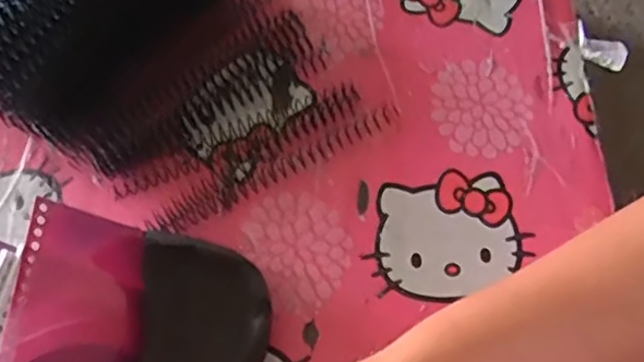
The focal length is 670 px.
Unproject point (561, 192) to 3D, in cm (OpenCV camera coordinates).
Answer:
(13.8, 0.6, 38.3)

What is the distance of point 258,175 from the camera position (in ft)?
1.29

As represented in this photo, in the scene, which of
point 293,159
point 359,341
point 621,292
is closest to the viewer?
point 621,292

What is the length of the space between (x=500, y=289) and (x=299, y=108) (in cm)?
17.3

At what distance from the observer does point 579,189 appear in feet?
1.26

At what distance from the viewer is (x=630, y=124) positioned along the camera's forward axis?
1345 millimetres

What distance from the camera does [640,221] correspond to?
1.024ft

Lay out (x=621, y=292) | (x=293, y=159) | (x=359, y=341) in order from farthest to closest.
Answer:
(x=293, y=159), (x=359, y=341), (x=621, y=292)

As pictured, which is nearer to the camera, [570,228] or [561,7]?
[570,228]

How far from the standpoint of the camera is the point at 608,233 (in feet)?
1.02

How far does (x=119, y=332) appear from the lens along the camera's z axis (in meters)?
0.34

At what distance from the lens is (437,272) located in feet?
1.22

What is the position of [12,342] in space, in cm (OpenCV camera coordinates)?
(-13.5, 7.0, 30.3)

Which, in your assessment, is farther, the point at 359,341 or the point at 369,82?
the point at 369,82

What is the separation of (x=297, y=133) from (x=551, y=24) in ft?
0.60

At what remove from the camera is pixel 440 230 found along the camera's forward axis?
0.38 metres

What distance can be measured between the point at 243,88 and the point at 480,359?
226mm

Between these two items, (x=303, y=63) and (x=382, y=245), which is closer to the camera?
(x=382, y=245)

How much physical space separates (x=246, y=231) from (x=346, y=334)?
3.15 inches

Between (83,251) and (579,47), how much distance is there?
0.32 m

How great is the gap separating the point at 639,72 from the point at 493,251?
44.79 inches

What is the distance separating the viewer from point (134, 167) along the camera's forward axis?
398 mm

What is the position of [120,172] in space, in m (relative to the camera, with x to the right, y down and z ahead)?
(-0.118, -0.005, 0.397)
